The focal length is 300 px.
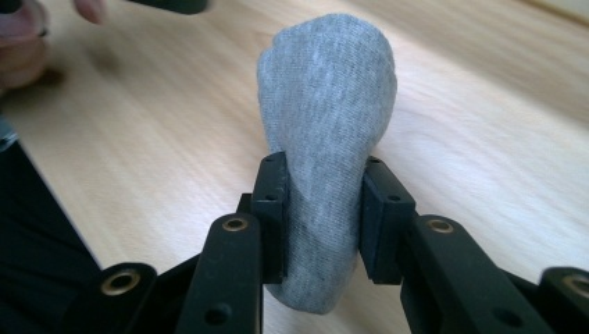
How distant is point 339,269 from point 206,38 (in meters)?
0.151

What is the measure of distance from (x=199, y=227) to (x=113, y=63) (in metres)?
0.123

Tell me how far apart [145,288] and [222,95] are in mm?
121

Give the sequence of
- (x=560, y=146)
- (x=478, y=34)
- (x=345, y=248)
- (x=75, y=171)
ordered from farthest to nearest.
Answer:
(x=75, y=171)
(x=478, y=34)
(x=560, y=146)
(x=345, y=248)

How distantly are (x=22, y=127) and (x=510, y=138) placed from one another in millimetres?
261

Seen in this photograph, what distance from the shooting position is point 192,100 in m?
0.162

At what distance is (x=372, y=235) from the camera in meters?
0.077

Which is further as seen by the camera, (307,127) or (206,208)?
(206,208)

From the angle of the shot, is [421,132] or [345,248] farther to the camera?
[421,132]

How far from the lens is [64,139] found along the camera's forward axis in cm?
17.2

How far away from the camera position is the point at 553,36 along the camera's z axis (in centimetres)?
13.0

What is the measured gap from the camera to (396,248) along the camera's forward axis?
0.074 m

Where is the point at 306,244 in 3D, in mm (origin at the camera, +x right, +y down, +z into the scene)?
(3, 21, 82)

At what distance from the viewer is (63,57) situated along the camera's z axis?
19.5 cm

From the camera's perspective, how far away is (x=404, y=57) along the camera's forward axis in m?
0.142

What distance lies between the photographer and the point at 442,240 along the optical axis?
0.063 meters

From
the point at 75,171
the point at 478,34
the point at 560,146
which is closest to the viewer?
the point at 560,146

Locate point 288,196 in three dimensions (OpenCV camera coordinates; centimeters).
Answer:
(-0.2, 0.9, 8.6)

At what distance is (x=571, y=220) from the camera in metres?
0.108

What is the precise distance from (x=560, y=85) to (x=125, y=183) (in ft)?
0.663

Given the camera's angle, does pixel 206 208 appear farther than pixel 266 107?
Yes

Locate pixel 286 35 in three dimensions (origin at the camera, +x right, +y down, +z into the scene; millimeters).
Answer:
(-2, -39, 90)

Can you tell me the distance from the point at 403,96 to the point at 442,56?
27 millimetres
